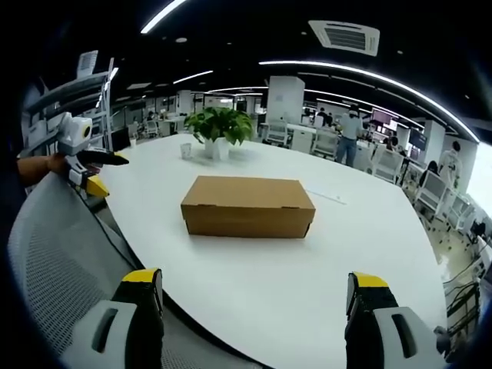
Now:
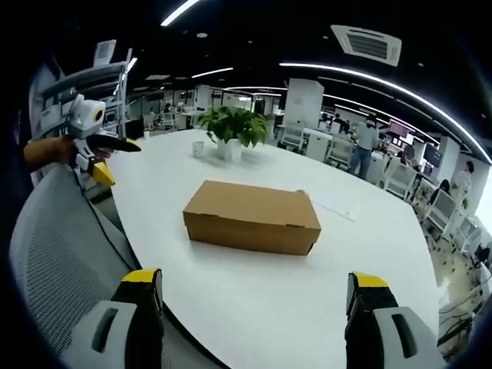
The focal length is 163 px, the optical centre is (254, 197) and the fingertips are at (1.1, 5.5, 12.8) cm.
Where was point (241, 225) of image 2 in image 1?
[238, 212]
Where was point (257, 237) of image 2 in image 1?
[254, 223]
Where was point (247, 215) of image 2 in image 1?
[242, 202]
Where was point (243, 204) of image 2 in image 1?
[237, 192]
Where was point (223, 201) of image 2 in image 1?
[218, 192]
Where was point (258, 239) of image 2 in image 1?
[255, 225]
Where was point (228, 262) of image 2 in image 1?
[227, 250]
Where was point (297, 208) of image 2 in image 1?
[290, 193]
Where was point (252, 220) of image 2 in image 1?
[248, 205]
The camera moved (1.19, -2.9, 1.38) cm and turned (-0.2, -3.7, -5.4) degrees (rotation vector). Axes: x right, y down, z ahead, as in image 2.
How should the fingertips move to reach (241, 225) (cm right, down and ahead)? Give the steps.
Match in image 1: (238, 212)
Lens distortion: small
Corrected for the turn = (238, 212) rotated by (0.2, 3.7, 5.4) degrees = (247, 210)
Shift in y = 210 - 225 = -15 px
Pixels from centre = 210 - 197 = 13 px
Depth = (focal length · move down - pixels from centre · move ahead) / shift = (163 · (-2.9) - 13 · 1.38) / (-15) = (-472.7 - 17.94) / (-15) = -490.64 / (-15) = 32.7 cm
Right of the camera = (x - centre x) · depth / focal length = (241 - 254) · 32.7 / 163 = -2.6 cm
Down from the camera = (y - centre y) · depth / focal length = (225 - 197) · 32.7 / 163 = 5.6 cm
From the fingertips = (right, down, depth) - fingertips = (-2.6, 5.6, 32.7) - (1.1, 5.5, 12.8) = (-3.7, 0.1, 19.9) cm
Would closing now pinch that exact spot? no
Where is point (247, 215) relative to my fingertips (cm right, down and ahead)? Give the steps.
Match in image 1: (242, 202)
Lens distortion: small
Corrected for the turn = (242, 202) rotated by (0.2, 3.7, 5.4) degrees = (252, 201)
Shift in y = 201 - 215 = -14 px
Pixels from centre = 201 - 197 = 4 px
Depth = (focal length · move down - pixels from centre · move ahead) / shift = (163 · (-2.9) - 4 · 1.38) / (-14) = (-472.7 - 5.52) / (-14) = -478.22 / (-14) = 34.2 cm
Right of the camera = (x - centre x) · depth / focal length = (247 - 254) · 34.2 / 163 = -1.5 cm
Down from the camera = (y - centre y) · depth / focal length = (215 - 197) · 34.2 / 163 = 3.8 cm
From the fingertips = (right, down, depth) - fingertips = (-1.5, 3.8, 34.2) - (1.1, 5.5, 12.8) = (-2.6, -1.7, 21.4) cm
Would closing now pinch that exact spot? no
